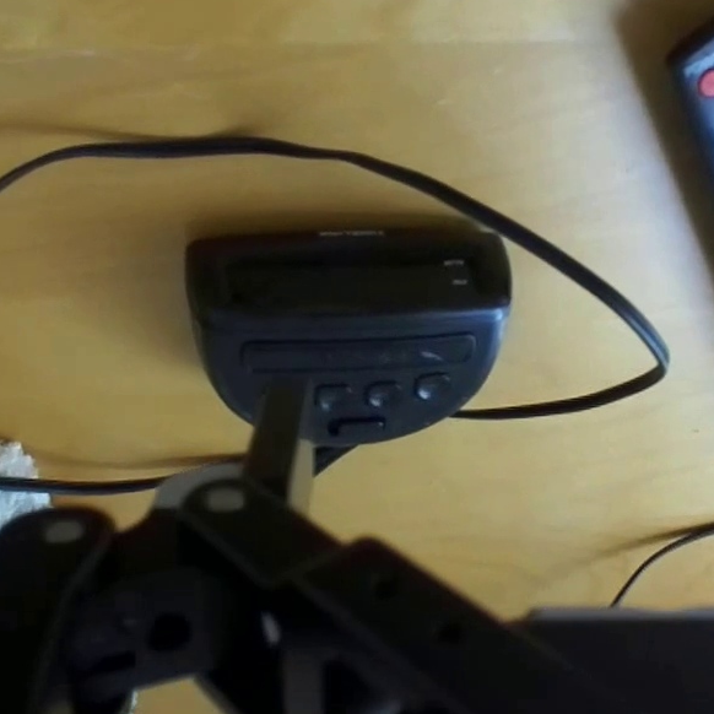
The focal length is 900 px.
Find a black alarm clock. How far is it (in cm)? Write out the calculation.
Location: (356, 308)
Endpoints: (196, 341), (501, 333)
Apparent size = √((501 − 196)² + (341 − 333)²) = 305 px
True size ≈ 9.1 cm
Depth = focal length × true size ÷ apparent size = 900 × 9.1 ÷ 305 = 26.9 cm
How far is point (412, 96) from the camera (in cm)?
27.1
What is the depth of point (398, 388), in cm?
27.8
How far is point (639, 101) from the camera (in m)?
0.284
